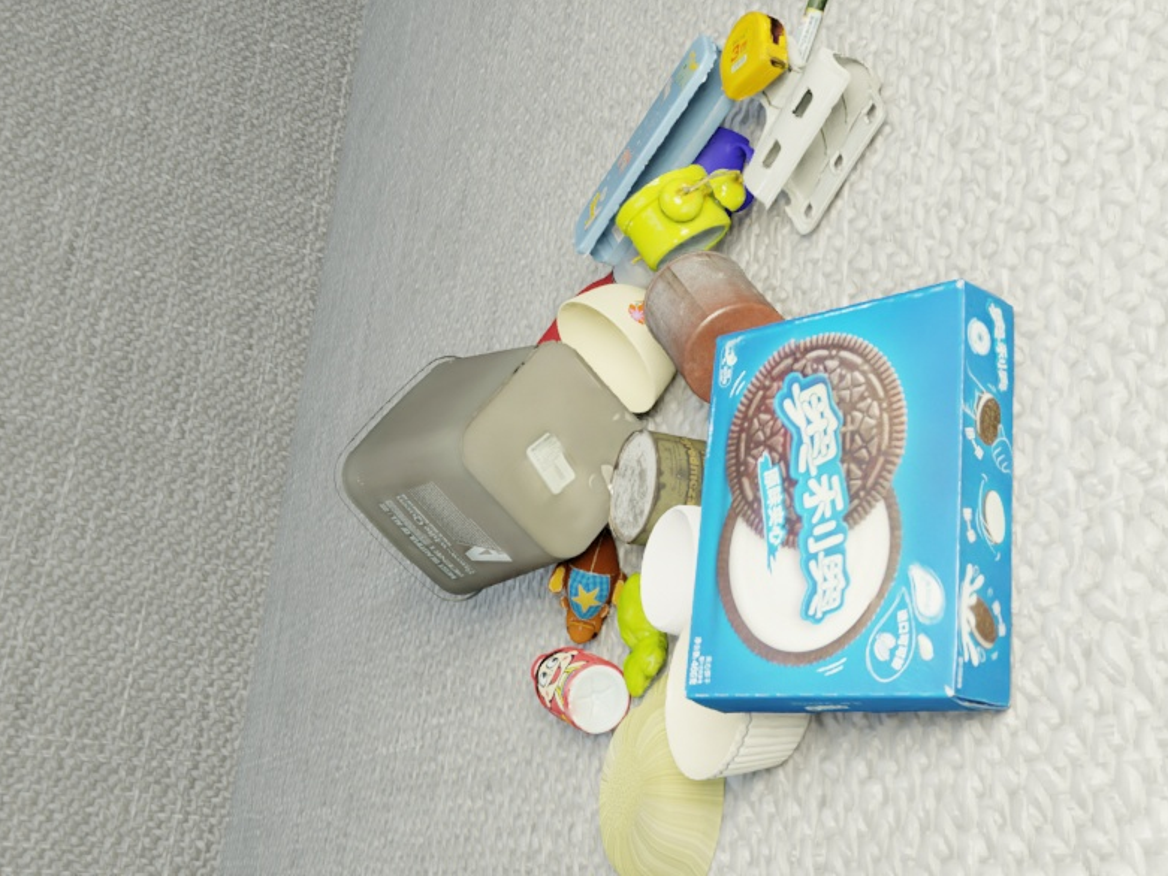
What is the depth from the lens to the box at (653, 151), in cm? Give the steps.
Edge pixels: (720, 45), (584, 254)
Actual span across the line of sight ≈ 20.4 cm
Span in the image = √((720 - 584)² + (254 - 45)²) = 249 px
Focal length ≈ 1370 px
Depth = focal length · actual span / span in the image = 1370 · 20.4 / 249 = 112.2 cm
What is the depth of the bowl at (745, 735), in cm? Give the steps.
Edge pixels: (668, 661), (798, 746)
Actual span across the line of sight ≈ 10.4 cm
Span in the image = √((798 - 668)² + (746 - 661)²) = 155 px
Depth = focal length · actual span / span in the image = 1370 · 10.4 / 155 = 91.9 cm
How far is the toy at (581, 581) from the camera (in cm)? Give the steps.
Edge pixels: (606, 530), (574, 643)
Actual span across the line of sight ≈ 10.6 cm
Span in the image = √((606 - 574)² + (643 - 530)²) = 117 px
Depth = focal length · actual span / span in the image = 1370 · 10.6 / 117 = 124.1 cm
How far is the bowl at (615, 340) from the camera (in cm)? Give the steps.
Edge pixels: (564, 301), (658, 399)
Actual span across the line of sight ≈ 12.0 cm
Span in the image = √((658 - 564)² + (399 - 301)²) = 136 px
Depth = focal length · actual span / span in the image = 1370 · 12.0 / 136 = 120.9 cm
